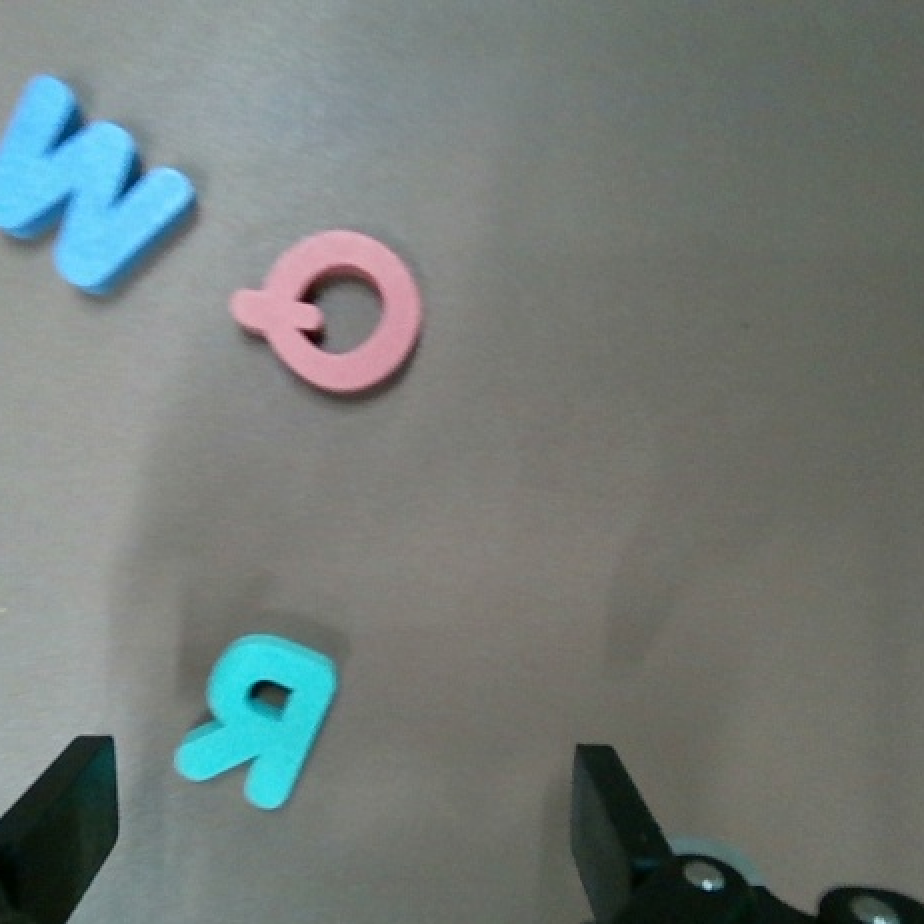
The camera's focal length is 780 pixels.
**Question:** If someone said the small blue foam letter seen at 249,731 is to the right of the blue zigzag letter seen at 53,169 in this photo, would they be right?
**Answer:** yes

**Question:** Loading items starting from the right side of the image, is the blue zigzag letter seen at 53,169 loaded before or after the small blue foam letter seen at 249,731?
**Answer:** after

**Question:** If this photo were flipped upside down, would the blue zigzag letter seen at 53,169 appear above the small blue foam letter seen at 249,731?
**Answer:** no

